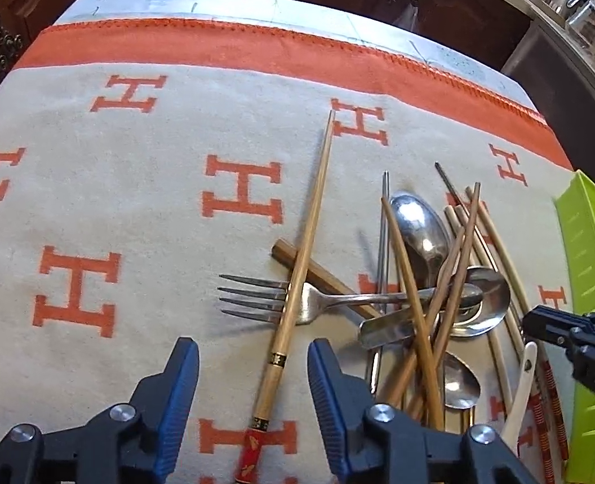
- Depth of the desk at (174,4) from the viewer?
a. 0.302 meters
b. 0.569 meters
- a. 0.302 meters
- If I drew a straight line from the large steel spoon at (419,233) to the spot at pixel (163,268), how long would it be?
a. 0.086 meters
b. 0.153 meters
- b. 0.153 meters
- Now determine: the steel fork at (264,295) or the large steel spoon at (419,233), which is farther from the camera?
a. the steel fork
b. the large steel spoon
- b. the large steel spoon
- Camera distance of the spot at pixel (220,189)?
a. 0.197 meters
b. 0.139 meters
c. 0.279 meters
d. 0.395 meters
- a. 0.197 meters
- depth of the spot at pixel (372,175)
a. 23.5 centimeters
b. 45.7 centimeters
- a. 23.5 centimeters
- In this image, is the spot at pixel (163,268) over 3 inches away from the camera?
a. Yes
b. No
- a. Yes
